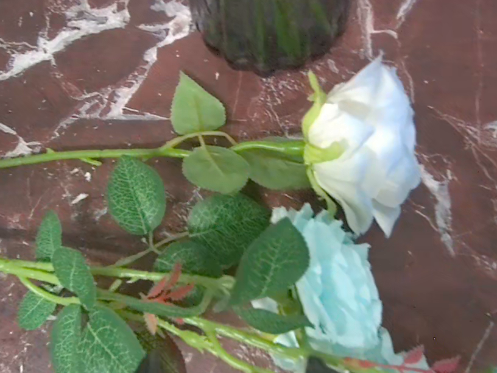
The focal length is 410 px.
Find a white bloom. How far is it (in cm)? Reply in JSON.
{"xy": [357, 130], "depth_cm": 18.5}
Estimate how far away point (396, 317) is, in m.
0.219
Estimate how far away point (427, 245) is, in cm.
22.8
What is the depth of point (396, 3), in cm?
27.5
